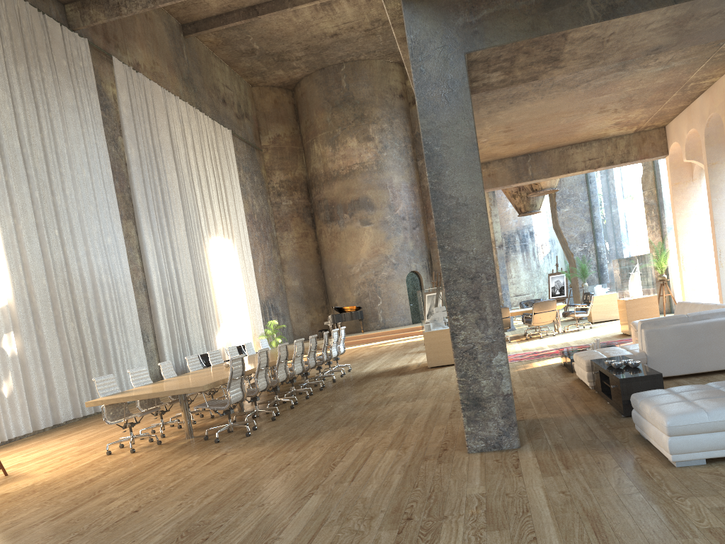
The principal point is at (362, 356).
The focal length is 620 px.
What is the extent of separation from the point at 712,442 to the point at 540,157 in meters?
9.37

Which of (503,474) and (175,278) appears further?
(175,278)

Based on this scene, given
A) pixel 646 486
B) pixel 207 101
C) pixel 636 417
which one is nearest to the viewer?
pixel 646 486

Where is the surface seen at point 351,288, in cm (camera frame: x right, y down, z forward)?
(-48, -293, 2701)

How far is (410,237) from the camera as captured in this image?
26.9 m

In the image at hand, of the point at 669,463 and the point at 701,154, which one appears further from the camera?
the point at 701,154

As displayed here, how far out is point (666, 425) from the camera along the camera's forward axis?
411 cm

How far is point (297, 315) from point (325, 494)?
2335 cm

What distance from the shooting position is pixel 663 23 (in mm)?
5027

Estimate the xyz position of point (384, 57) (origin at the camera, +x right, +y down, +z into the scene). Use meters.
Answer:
(0.93, -12.50, 26.01)

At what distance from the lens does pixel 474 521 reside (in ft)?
12.3

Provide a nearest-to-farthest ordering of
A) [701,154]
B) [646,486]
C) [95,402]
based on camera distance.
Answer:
[646,486] < [95,402] < [701,154]

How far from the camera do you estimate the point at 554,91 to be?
8393 mm

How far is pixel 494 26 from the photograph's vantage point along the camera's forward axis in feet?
16.2

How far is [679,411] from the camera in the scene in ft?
13.7

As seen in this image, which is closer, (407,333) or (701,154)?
(701,154)

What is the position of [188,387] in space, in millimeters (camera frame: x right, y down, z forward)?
(-2072, 377, 7418)

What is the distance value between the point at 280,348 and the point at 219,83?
17.3m

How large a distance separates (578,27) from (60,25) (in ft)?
44.5

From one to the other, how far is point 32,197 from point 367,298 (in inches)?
631

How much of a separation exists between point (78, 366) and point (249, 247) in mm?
11668

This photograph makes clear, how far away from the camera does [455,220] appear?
5.16 m

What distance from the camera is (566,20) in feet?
15.9
